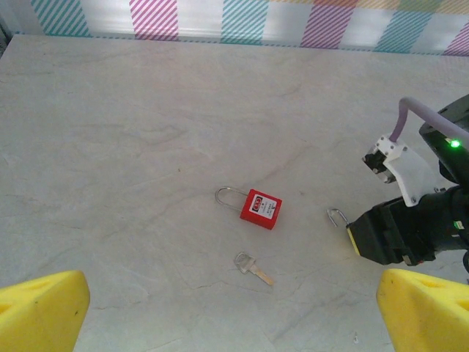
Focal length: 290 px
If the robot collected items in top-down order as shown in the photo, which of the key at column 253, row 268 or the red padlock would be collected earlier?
the red padlock

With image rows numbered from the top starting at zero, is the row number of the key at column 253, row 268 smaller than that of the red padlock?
no

